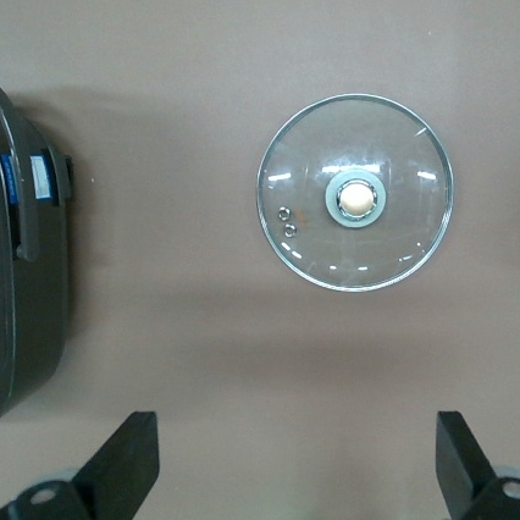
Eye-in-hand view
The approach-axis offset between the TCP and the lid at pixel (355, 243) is 42.9 centimeters.
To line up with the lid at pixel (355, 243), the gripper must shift right.
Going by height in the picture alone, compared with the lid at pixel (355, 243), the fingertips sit lower.
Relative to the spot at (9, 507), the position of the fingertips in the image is higher.
